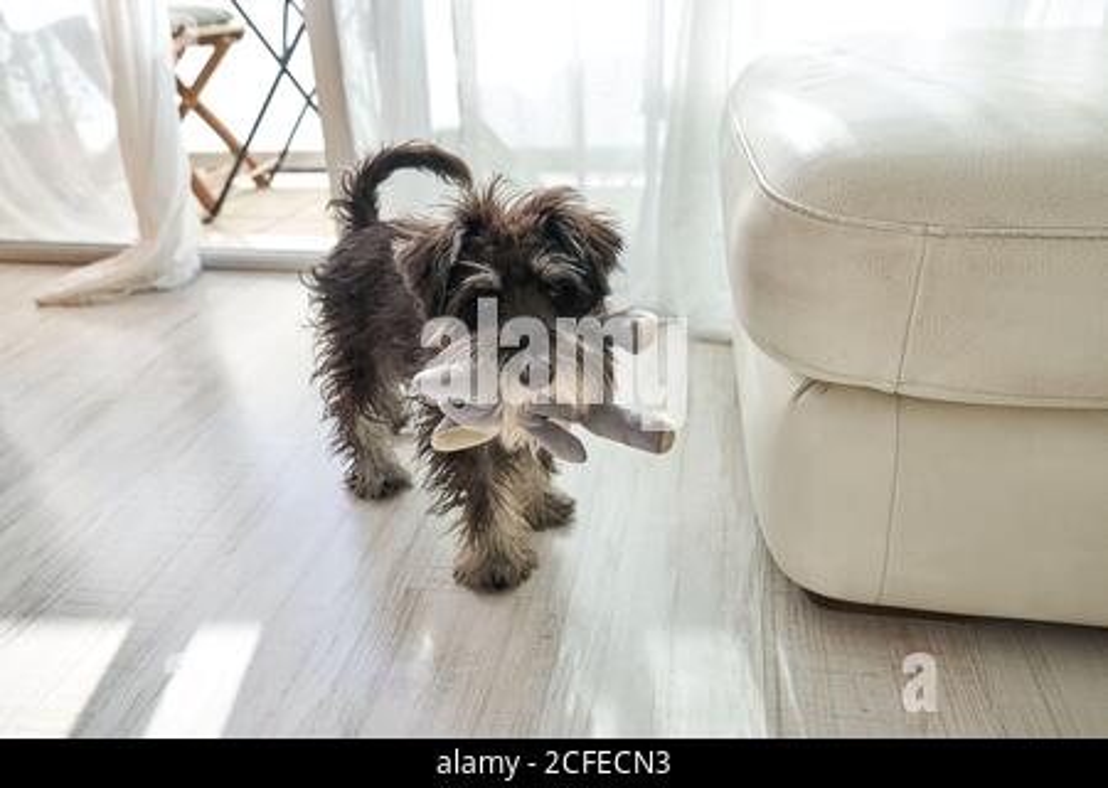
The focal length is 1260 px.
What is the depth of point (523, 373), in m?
0.853
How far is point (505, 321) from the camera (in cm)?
85.9
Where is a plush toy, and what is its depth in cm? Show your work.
Position in the image: (547, 414)
Edges: (419, 395), (663, 417)
Span in pixels = √((663 − 419)² + (417 − 395)²) = 245 px
Physical span ≈ 17.4 cm
Depth = focal length × physical span ÷ span in pixels = 1260 × 17.4 ÷ 245 = 89.5 cm
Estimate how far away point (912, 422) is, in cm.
85.4
